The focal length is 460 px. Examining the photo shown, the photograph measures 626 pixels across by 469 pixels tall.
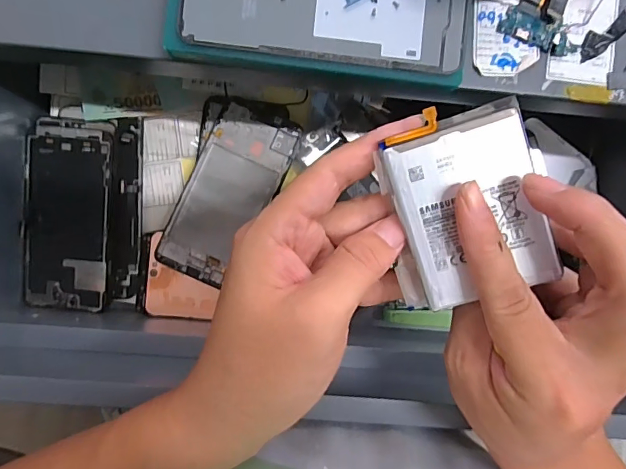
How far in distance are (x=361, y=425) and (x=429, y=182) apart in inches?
7.46

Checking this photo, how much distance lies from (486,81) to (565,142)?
0.20 metres

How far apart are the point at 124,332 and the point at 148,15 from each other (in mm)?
258

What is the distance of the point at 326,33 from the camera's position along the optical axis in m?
0.24

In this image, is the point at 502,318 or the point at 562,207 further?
the point at 502,318

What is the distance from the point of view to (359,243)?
0.669 feet

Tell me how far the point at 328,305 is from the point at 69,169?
11.52 inches

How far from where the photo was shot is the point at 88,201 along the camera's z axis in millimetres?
380

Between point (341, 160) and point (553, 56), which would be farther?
point (553, 56)

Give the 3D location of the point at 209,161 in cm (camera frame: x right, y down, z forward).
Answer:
(-8.9, -6.3, 38.4)

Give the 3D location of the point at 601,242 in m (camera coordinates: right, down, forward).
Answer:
(0.108, 0.003, 0.174)

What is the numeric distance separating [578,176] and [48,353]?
48.1 cm

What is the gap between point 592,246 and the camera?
0.581 ft

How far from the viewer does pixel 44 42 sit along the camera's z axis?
0.819ft

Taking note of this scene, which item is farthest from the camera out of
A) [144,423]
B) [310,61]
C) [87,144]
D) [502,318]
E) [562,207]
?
[87,144]

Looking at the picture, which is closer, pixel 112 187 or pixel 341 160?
pixel 341 160

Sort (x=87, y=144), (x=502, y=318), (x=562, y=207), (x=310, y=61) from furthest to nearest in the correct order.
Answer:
(x=87, y=144) > (x=310, y=61) > (x=502, y=318) > (x=562, y=207)

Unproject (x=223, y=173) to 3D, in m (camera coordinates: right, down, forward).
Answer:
(-0.077, -0.053, 0.388)

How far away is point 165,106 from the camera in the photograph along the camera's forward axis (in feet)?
1.29

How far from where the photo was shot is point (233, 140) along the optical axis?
1.260ft

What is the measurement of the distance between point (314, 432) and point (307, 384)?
0.438 ft

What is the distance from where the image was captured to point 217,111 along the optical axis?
387 mm

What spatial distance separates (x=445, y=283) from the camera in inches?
8.58
